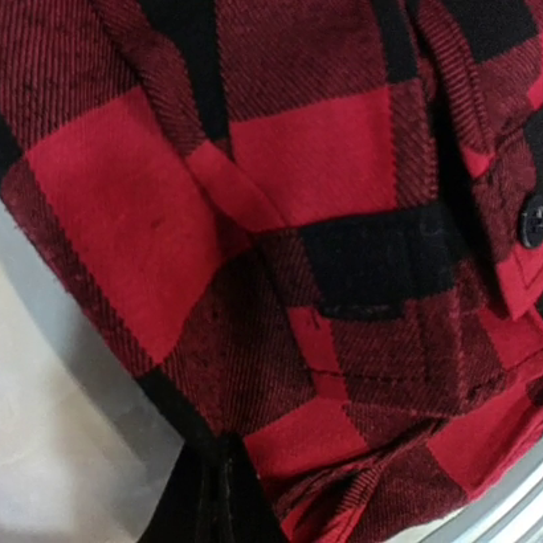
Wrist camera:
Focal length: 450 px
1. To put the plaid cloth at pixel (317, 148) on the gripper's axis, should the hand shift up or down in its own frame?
Move the gripper up.
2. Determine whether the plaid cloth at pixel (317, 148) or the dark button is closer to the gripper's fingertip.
The plaid cloth, it's closer.
